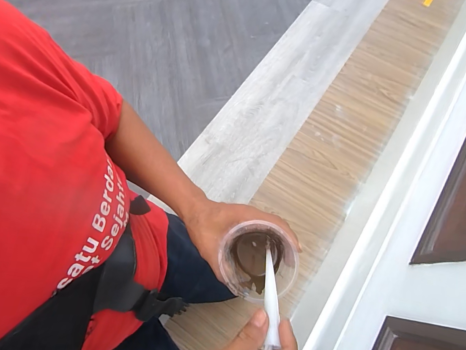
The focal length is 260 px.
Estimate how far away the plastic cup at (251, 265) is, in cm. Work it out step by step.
Endpoints: (257, 220), (257, 301)
Real size ≈ 10.7 cm
Apparent size = 301 - 220 = 81 px
Depth = focal length · real size / apparent size = 260 · 10.7 / 81 = 34.3 cm
